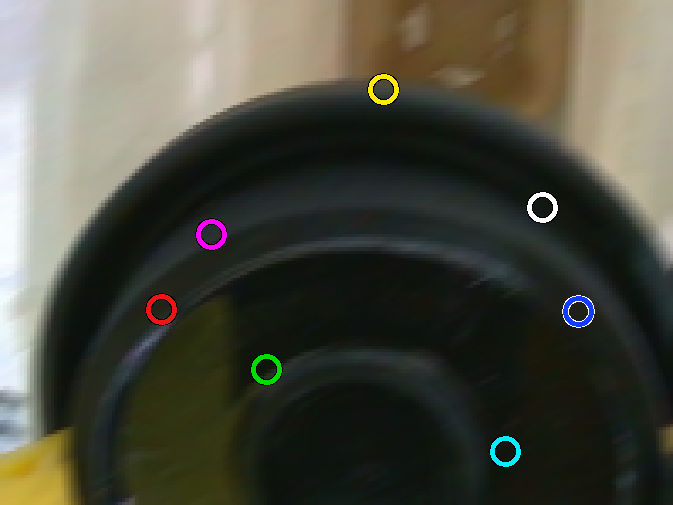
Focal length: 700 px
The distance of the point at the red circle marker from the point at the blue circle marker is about 0.04 m.
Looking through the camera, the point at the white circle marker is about 0.08 m away.
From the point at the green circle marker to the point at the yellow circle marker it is 0.04 m.
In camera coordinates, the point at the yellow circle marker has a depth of 0.08 m.
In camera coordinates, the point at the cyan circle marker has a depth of 0.08 m.
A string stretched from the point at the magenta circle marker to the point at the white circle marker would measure 0.04 m.
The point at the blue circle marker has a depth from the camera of 0.07 m.
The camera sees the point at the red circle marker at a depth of 0.07 m.
